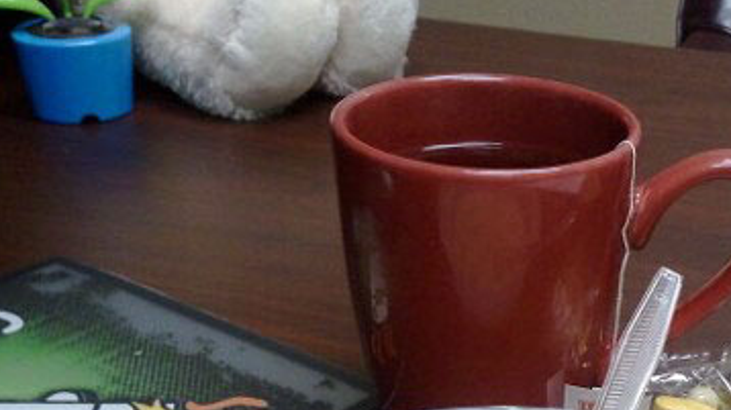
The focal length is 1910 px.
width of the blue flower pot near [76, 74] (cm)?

5.0 centimeters

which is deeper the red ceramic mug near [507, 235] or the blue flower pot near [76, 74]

The blue flower pot

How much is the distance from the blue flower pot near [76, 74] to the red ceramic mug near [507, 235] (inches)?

13.8 inches

